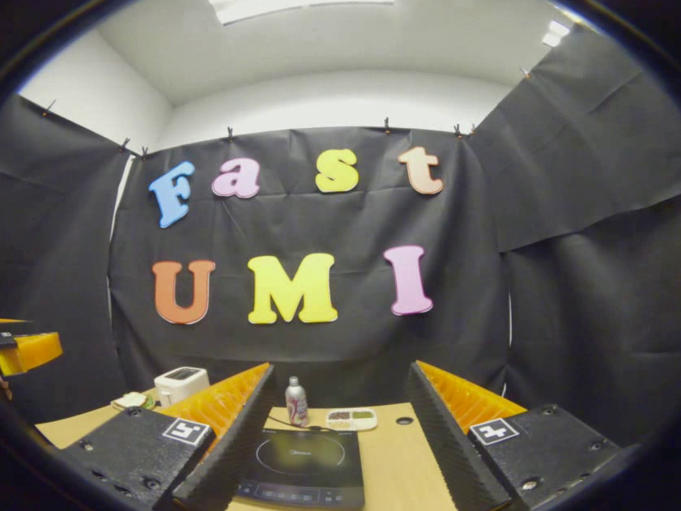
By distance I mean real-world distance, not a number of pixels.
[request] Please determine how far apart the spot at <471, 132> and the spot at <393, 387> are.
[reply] 1.540 m.
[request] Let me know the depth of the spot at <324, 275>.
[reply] 1.060 m.
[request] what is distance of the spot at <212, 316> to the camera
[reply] 0.979 m.
